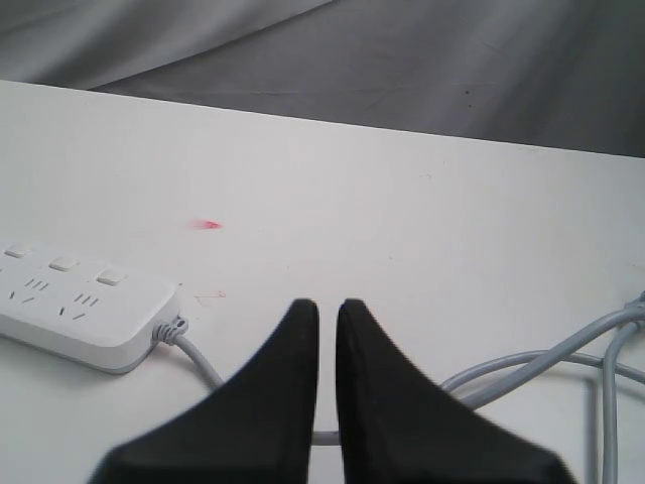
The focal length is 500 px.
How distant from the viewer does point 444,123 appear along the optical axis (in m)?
1.16

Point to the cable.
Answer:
[545, 368]

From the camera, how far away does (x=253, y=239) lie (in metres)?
0.46

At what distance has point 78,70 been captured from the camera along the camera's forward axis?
1231 millimetres

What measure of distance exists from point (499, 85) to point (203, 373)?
3.201 ft

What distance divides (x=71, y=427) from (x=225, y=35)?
100.2 centimetres

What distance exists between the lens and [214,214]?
1.609 ft

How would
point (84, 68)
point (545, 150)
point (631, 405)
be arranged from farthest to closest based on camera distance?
1. point (84, 68)
2. point (545, 150)
3. point (631, 405)

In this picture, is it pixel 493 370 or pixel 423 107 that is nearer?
pixel 493 370

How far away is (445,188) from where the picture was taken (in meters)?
0.56

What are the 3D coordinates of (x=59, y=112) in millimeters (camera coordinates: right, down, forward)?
(-360, -149, 689)

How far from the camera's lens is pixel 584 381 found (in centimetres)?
33.7

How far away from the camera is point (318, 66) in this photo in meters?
1.14

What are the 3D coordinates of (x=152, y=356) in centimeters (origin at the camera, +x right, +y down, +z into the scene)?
(-11.4, 9.1, 33.6)

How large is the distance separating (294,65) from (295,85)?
47 millimetres

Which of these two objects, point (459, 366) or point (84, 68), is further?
point (84, 68)

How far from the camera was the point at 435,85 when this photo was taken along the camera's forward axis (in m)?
1.12

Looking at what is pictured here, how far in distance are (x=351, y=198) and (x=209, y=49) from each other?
2.595 feet
